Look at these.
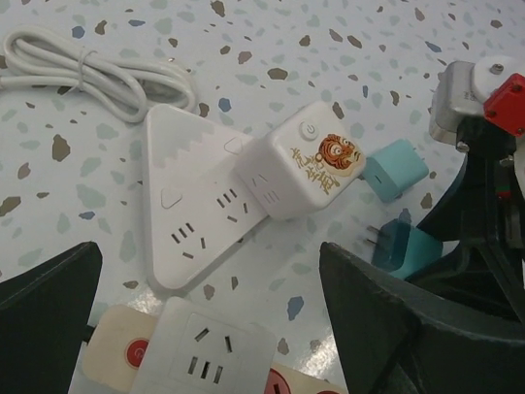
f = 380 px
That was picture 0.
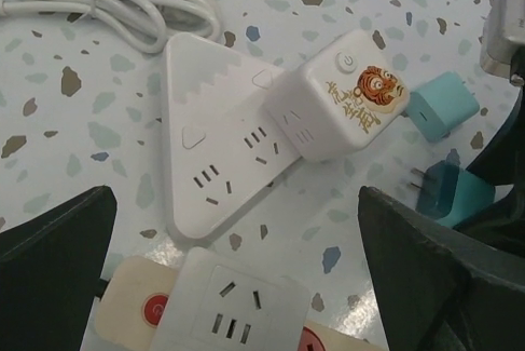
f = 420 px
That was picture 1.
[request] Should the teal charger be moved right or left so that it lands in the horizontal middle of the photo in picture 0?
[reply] left
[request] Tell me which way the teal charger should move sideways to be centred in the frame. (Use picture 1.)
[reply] left
